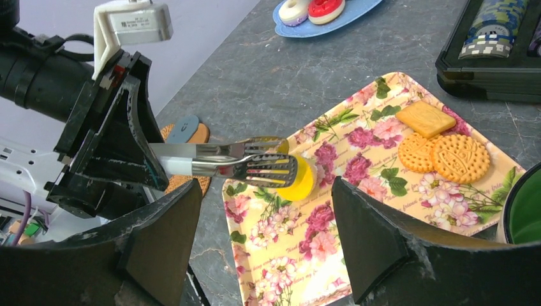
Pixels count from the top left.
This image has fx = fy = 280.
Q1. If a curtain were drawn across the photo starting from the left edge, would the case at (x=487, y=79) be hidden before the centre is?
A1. no

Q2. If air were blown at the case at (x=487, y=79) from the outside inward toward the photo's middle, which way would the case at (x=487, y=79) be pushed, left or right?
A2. left

